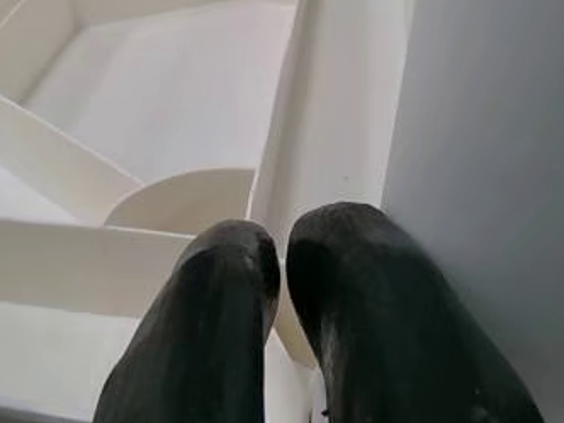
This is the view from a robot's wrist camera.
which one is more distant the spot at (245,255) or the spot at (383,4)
The spot at (383,4) is further.

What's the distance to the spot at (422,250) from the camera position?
Approximately 8.3 centimeters.

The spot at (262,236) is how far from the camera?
The camera is 9.2 centimeters from the spot at (262,236).

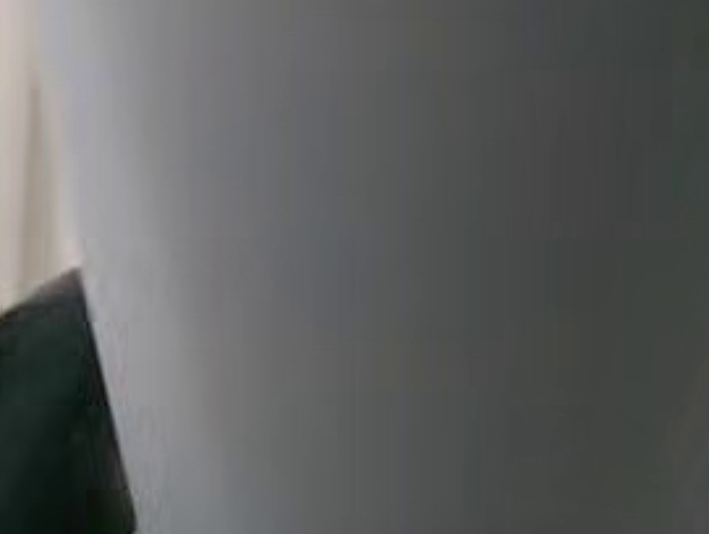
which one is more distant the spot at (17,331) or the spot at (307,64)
The spot at (17,331) is further.

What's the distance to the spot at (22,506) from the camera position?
Approximately 6.0 centimeters.

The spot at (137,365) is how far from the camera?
The camera is 5.5 centimeters from the spot at (137,365).

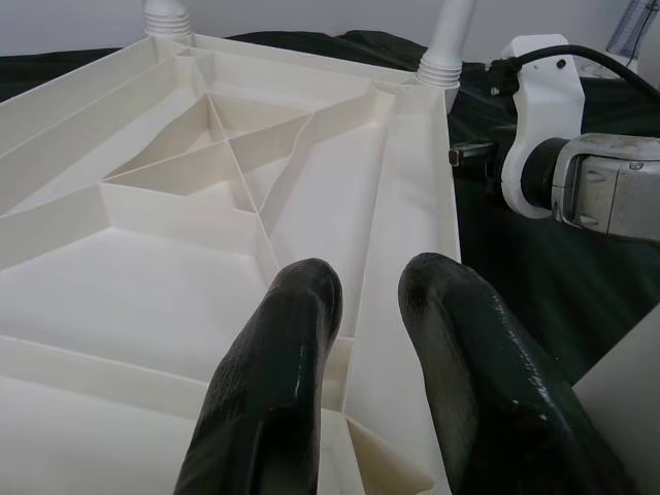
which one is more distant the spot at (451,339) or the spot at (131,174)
The spot at (131,174) is further.

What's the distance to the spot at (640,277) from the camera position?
Approximately 32.2 centimeters.

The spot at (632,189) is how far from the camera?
The camera is 22.7 centimeters from the spot at (632,189).

